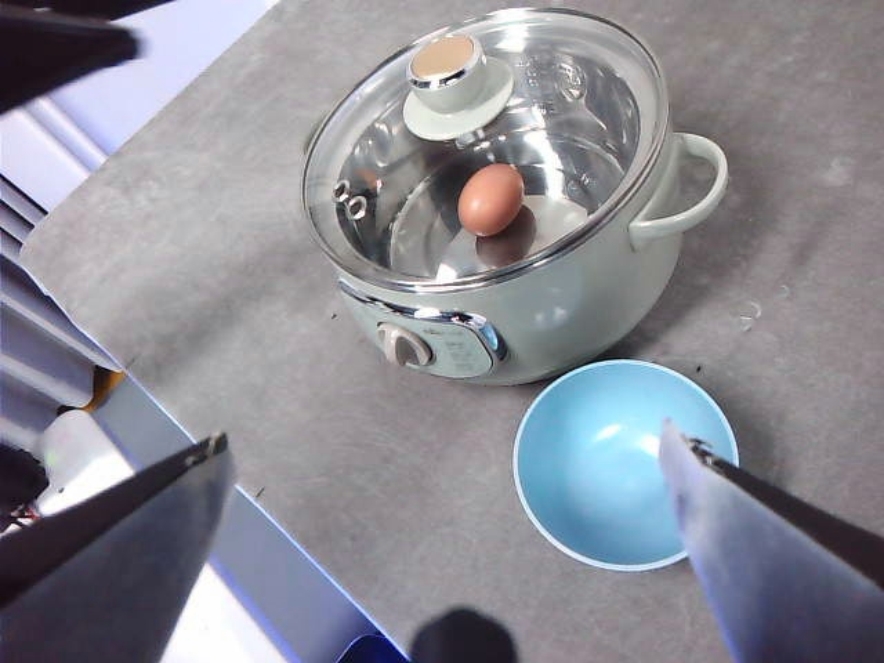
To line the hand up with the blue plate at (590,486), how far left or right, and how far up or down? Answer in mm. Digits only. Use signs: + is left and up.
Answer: (-85, -158)
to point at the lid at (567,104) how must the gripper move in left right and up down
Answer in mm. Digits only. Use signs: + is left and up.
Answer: (-79, 62)
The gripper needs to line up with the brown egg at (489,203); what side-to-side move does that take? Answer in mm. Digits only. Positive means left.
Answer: -26
